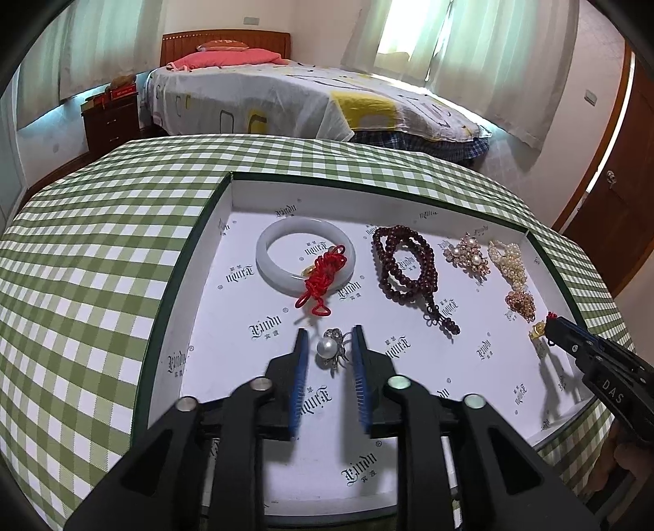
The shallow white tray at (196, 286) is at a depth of 13 cm.
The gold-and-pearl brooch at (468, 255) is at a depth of 20 cm.
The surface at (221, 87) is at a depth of 57 cm.
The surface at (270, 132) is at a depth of 53 cm.
